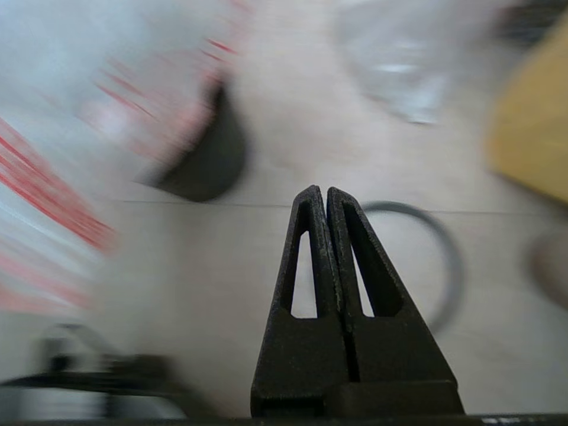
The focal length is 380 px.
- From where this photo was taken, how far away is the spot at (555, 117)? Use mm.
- Roughly 529 millimeters.
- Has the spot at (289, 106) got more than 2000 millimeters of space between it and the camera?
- No.
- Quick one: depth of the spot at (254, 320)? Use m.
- Roughly 0.698 meters.
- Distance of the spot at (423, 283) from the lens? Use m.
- Roughly 0.668 meters.
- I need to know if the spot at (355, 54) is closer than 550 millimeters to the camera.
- No.
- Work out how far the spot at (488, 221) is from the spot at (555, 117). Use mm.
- Roughly 208 millimeters.
